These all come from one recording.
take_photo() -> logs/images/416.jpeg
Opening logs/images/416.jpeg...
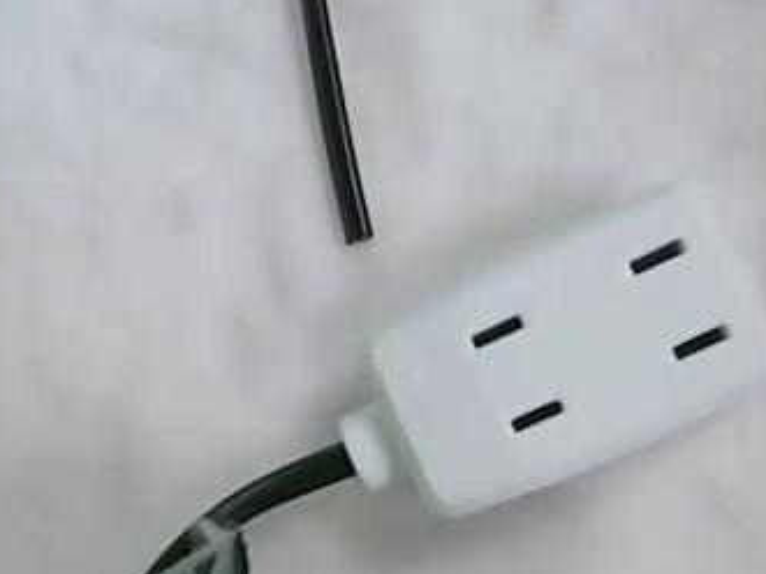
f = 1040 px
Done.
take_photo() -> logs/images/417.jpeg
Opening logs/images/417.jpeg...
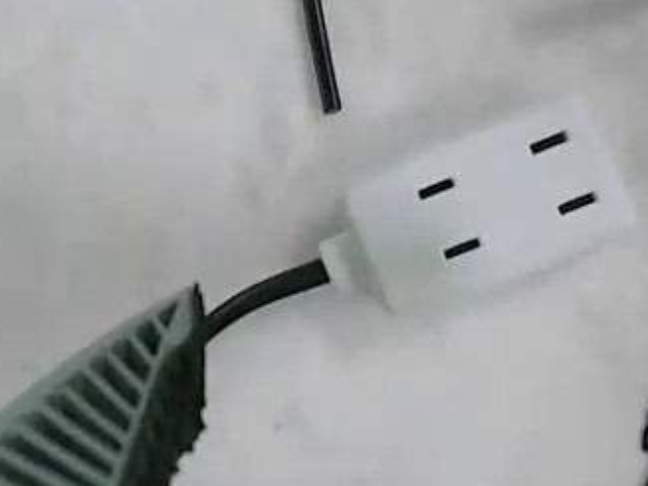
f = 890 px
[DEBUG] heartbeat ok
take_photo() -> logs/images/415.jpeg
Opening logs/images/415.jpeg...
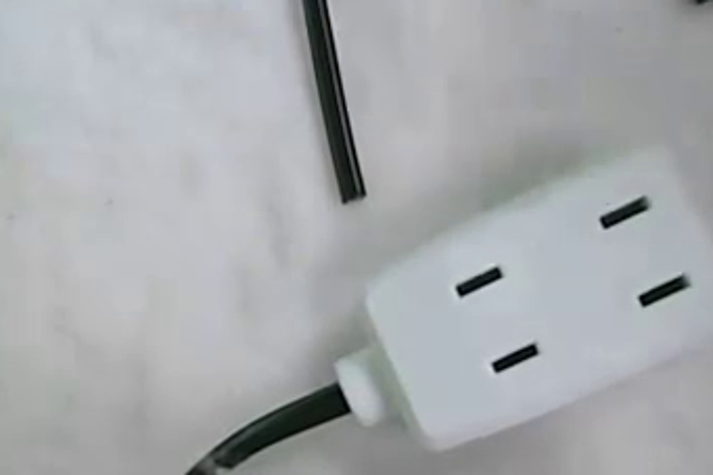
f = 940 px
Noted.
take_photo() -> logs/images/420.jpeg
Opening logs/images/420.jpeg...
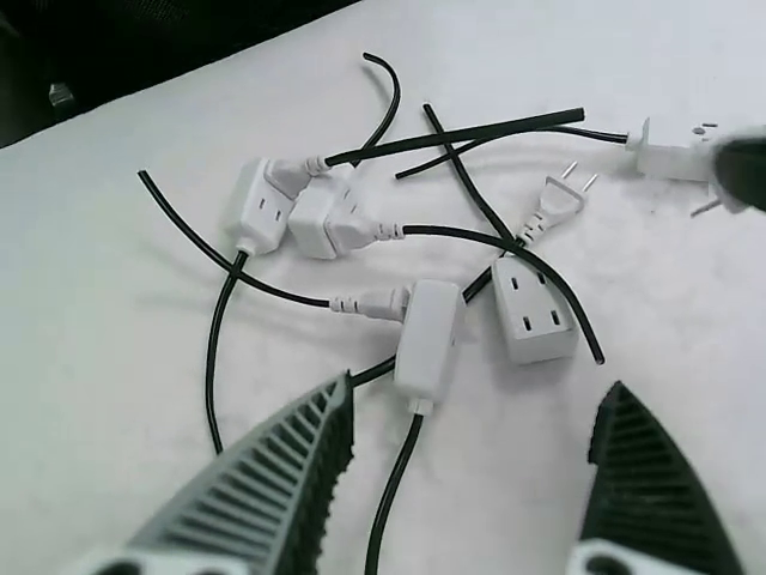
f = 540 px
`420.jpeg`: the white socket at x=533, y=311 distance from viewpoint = 9.0 inches
